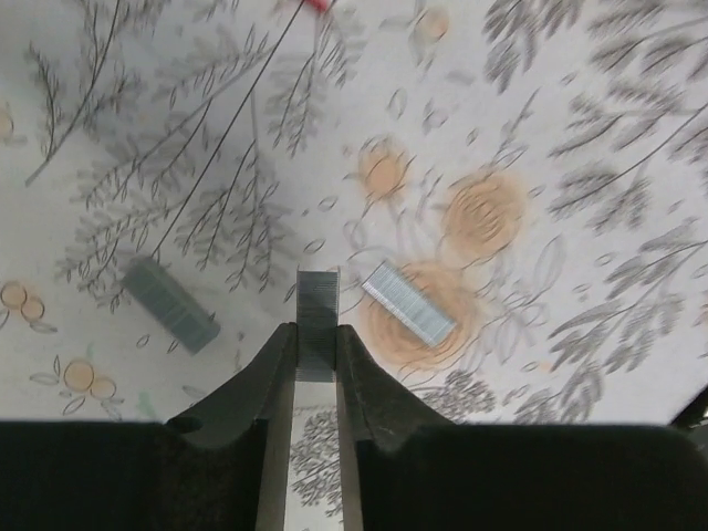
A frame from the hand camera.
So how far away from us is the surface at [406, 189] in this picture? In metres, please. Roughly 0.164m.
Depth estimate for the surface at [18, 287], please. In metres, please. It's about 0.160m away.
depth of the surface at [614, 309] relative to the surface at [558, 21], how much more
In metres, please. Around 0.024m, I think.
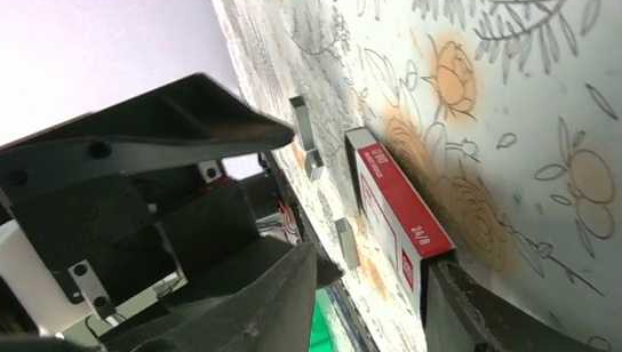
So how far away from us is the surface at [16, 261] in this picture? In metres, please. Roughly 0.239m.
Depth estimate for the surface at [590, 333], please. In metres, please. It's about 0.092m away.
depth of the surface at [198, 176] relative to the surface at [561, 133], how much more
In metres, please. Around 0.198m, I think.
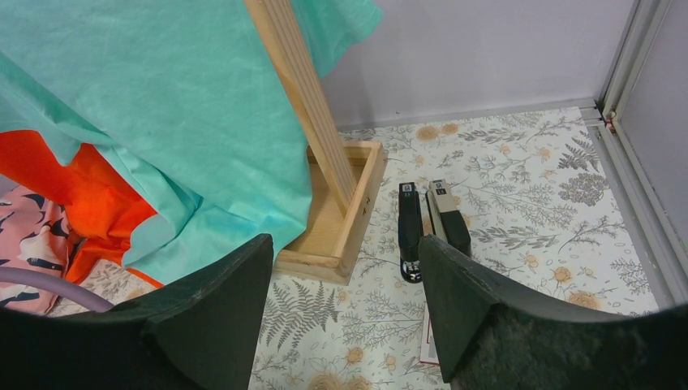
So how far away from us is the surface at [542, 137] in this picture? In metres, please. Roughly 0.567m.
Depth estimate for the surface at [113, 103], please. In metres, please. It's about 0.436m away.
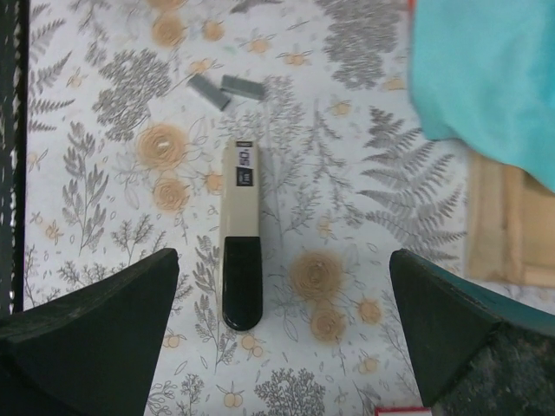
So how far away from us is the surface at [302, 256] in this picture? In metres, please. Roughly 0.322m.
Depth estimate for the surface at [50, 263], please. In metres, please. It's about 0.301m away.
